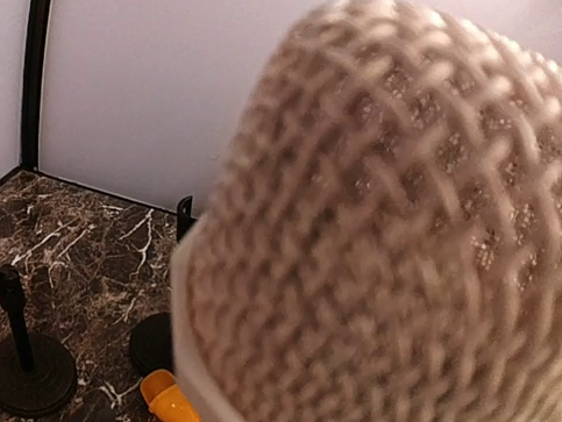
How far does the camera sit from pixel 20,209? Maybe 589 mm.
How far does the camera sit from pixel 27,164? Maybe 743 mm.
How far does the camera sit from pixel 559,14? Maybe 575 mm.
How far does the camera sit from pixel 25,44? Maybe 608 mm.
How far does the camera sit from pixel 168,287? Maybe 567 mm.
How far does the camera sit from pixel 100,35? Maybe 638 mm.
